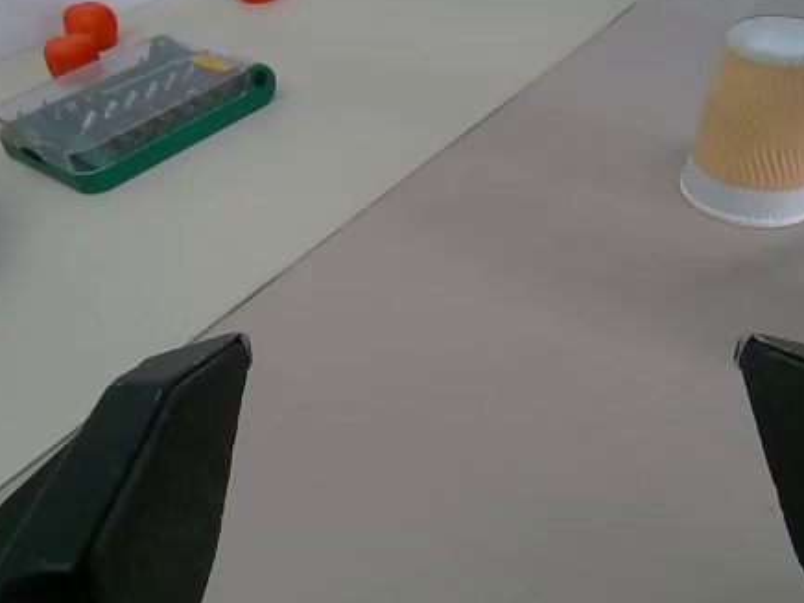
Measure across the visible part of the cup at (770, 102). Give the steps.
Real span ≈ 10.4 cm
Endpoints: (742, 223), (790, 17)
Apparent span = √((790 - 742)² + (223 - 17)²) = 212 px
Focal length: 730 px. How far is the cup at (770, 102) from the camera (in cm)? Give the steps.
Distance from the camera = focal length · real span / apparent span = 730 · 10.4 / 212 = 35.8 cm
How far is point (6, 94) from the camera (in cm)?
56.7
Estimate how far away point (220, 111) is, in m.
0.490
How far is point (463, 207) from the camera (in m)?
0.401
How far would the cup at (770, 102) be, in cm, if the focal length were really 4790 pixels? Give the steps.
Distance from the camera = focal length · real span / apparent span = 4790 · 10.4 / 212 = 235.0 cm
